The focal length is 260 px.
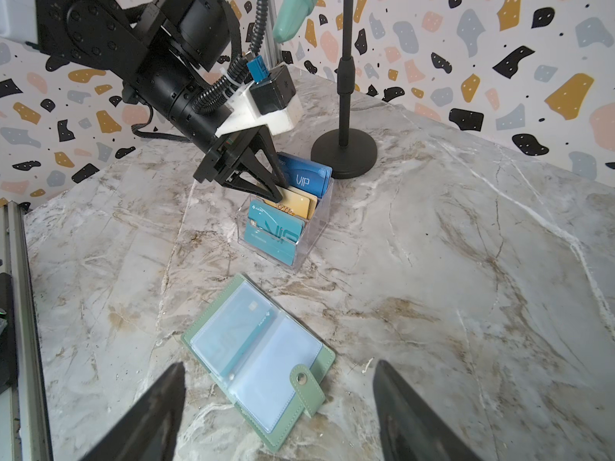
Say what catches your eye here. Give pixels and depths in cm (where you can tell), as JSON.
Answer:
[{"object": "clear tiered stand", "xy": [309, 247]}, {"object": "teal card", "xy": [235, 335], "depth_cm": 29.7}]

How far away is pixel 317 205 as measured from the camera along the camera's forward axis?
1.118 feet

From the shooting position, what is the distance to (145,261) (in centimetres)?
37.8

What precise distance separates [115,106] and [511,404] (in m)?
0.799

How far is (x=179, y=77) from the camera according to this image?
25.5 cm

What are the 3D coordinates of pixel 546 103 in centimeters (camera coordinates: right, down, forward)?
(33.4, -16.9, 40.4)

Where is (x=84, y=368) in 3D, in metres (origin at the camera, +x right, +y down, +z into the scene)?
(-0.278, 0.162, 0.294)

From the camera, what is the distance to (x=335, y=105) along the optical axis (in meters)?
0.561

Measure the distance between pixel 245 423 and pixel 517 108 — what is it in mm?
550

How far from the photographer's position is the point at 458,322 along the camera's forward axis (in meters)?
0.301

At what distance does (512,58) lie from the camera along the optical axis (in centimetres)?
40.1

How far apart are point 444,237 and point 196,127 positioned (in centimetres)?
33.3

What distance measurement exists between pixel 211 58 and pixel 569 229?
0.463 meters

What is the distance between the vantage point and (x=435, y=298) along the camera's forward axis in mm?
317

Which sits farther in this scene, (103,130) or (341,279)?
(103,130)

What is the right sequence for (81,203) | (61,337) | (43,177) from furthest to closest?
1. (43,177)
2. (81,203)
3. (61,337)

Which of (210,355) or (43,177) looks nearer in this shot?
(210,355)

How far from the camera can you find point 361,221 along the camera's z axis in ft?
1.268
